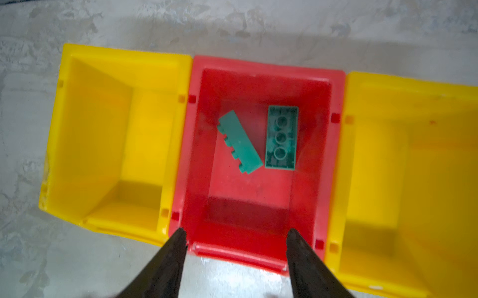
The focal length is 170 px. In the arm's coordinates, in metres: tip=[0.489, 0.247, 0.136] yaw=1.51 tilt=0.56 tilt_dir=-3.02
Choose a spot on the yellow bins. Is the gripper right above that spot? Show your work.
Yellow bins: at (124, 54)
Where the gripper would land: (244, 199)
Gap right in the picture ≈ -0.098 m
Gap up in the picture ≈ 0.128 m
Picture right, in the arm's axes = (cos(yaw), sin(yaw)) = (cos(1.51), sin(1.51)) = (0.061, 0.998)
Picture up, in the arm's axes = (-sin(yaw), cos(yaw)) = (-0.998, 0.061)
Move = gap right × picture right + gap up × picture up = -0.098 × (0.061, 0.998) + 0.128 × (-0.998, 0.061) = (-0.134, -0.090) m
Target = tip + move = (0.489, 0.247) + (-0.134, -0.090) = (0.355, 0.157) m
Length of the move = √((-0.134)² + (-0.090)²) = 0.161 m
Lined up (within 0.02 m)? 0.161 ≥ 0.02, so no
